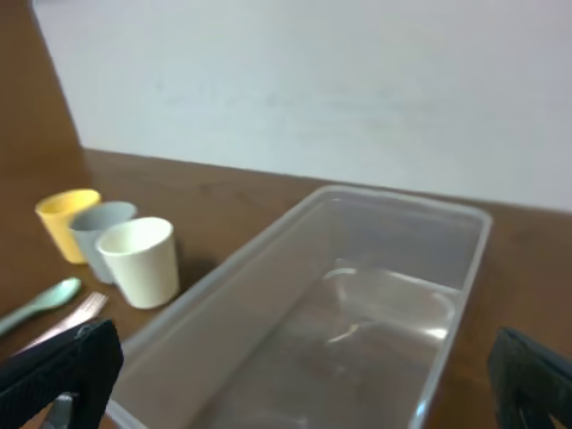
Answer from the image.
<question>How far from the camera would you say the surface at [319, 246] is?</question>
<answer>45.0cm</answer>
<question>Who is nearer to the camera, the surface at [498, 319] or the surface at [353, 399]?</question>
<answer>the surface at [353, 399]</answer>
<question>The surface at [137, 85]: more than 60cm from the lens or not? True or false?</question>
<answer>true</answer>
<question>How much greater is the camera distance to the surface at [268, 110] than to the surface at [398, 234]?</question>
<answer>30.2cm</answer>
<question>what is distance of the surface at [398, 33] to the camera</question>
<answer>54.7cm</answer>
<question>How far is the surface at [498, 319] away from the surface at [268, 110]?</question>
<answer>51.8cm</answer>
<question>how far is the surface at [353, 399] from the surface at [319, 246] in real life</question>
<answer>18.0cm</answer>
